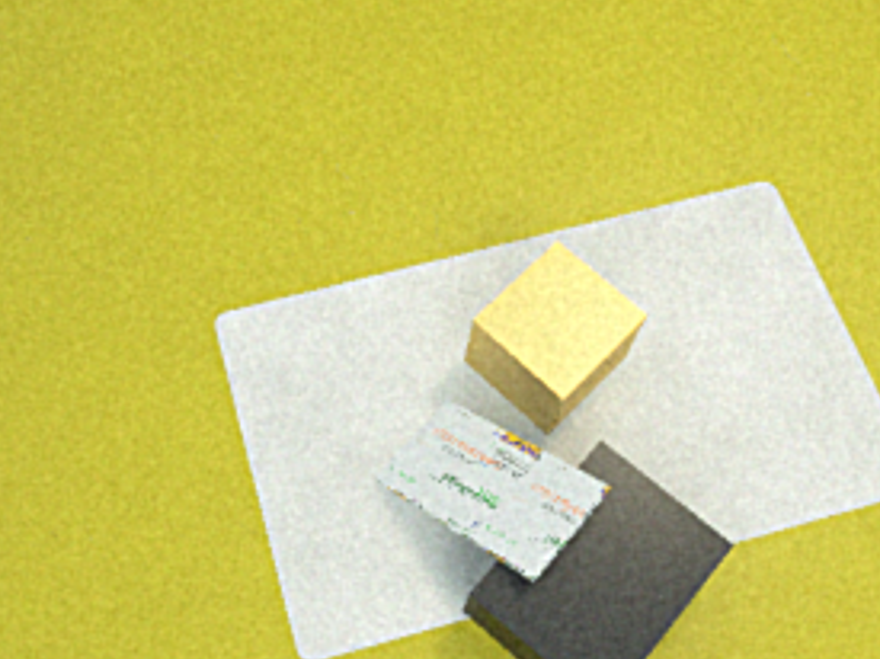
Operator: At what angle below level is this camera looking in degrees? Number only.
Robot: 65
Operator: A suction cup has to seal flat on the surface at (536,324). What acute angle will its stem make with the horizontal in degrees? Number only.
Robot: 90
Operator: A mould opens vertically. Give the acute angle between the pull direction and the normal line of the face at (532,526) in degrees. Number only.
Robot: 27
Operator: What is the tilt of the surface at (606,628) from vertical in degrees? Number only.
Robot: 90
